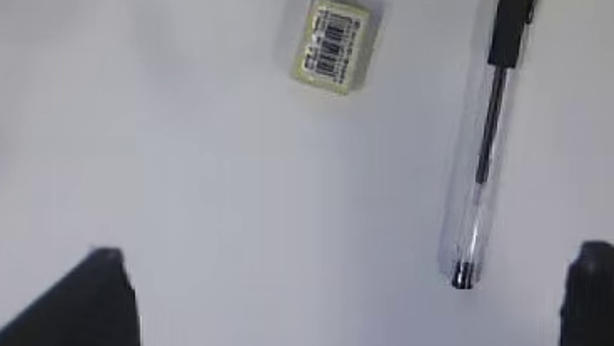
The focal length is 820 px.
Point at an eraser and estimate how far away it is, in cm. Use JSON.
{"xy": [337, 44], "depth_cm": 29.5}
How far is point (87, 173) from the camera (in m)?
0.326
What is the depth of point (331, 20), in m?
0.295
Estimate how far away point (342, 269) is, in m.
0.314
